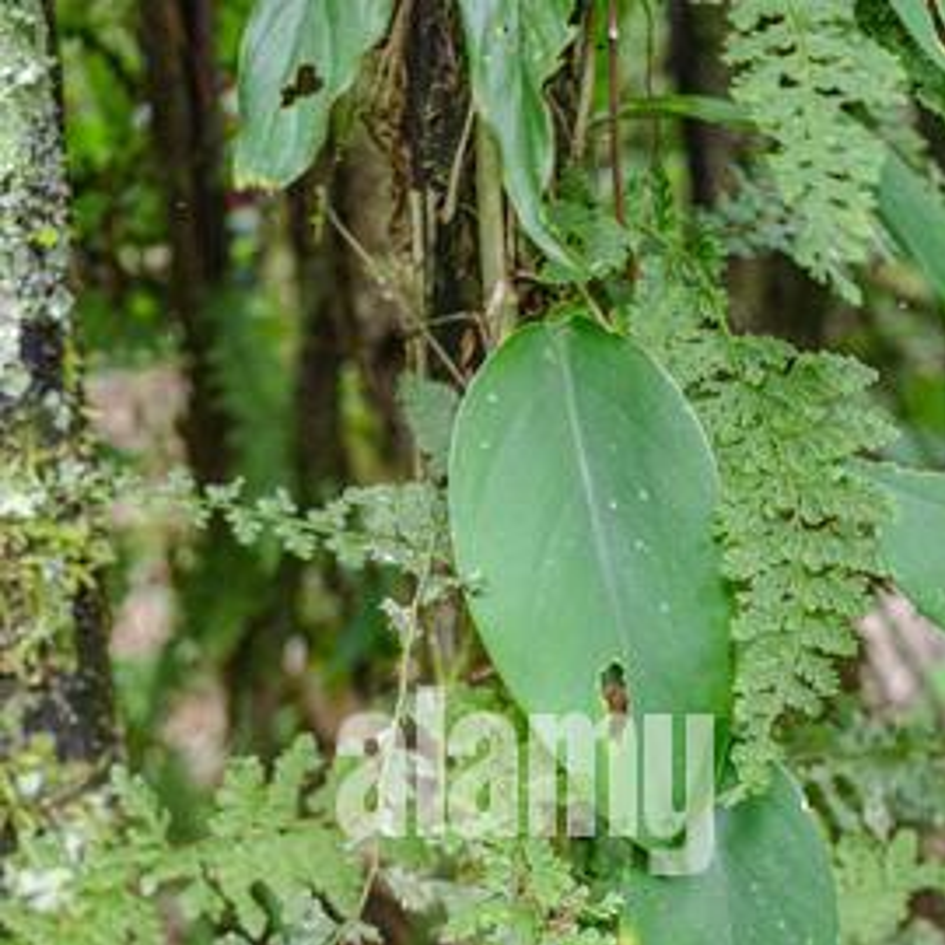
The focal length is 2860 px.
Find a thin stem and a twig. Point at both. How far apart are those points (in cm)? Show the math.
Thin stem: at (491, 236), depth ≈ 82.5 cm
Twig: at (393, 295), depth ≈ 85.9 cm
Difference across the image ≈ 3.2 cm
Depth difference = 85.9 - 82.5 = 3.4 cm
Total distance = √(difference across the image² + depth difference²) = √(3.2² + 3.4²) = 4.7 cm
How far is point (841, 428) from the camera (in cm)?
79.1
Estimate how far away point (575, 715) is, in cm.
77.0
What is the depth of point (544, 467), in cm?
78.4
